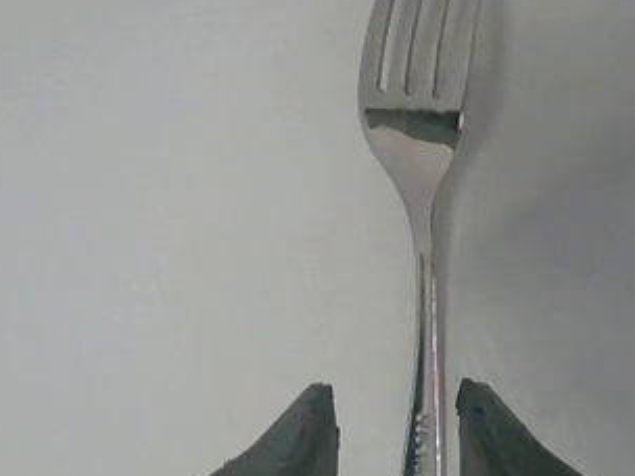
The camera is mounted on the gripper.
3D distance between point (90, 224) and point (30, 422):
10.5 cm
point (136, 456) range from camera:
29.3 cm
point (107, 21) camera distance:
25.6 cm
point (301, 134) or point (90, 224) in front:
Point (301, 134)
distance camera to point (485, 76):
17.6 cm
proximity winner point (30, 422) vs point (191, 278):
Point (191, 278)
